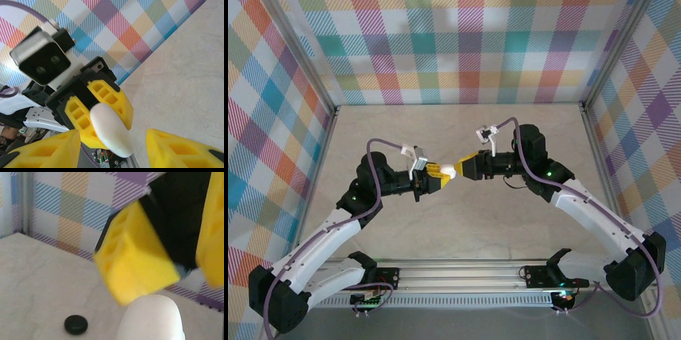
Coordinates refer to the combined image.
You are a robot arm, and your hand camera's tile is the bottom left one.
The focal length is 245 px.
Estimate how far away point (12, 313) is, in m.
0.505
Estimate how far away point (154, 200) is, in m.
0.157
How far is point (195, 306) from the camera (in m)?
0.710
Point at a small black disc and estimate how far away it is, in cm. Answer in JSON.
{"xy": [76, 324], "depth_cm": 50.3}
